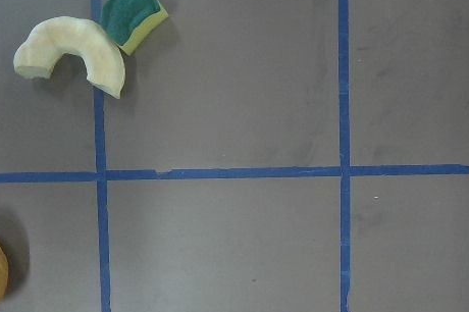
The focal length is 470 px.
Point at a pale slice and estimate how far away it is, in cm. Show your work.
Position in the image: (61, 35)
Edge pixels: (26, 41), (123, 63)
Size in the image = √((123 − 26)² + (63 − 41)²) = 99 px
True size ≈ 8.9 cm
Distance = focal length × true size ÷ size in the image = 470 × 8.9 ÷ 99 = 42.3 cm
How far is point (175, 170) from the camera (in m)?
0.474
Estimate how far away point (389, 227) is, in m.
0.478
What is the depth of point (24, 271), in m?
0.481
